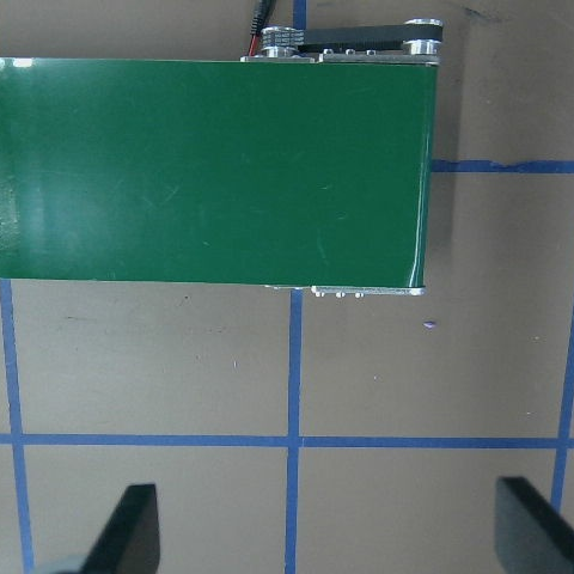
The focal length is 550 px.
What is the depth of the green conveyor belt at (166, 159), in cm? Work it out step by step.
Real span ≈ 14.7 cm
Opposite edges: (166, 61), (166, 281)
Apparent span = 281 − 61 = 220 px
Distance from the camera = focal length × real span ÷ apparent span = 550 × 14.7 ÷ 220 = 36.8 cm
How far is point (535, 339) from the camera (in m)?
0.47
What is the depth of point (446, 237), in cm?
45.6
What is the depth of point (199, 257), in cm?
38.6
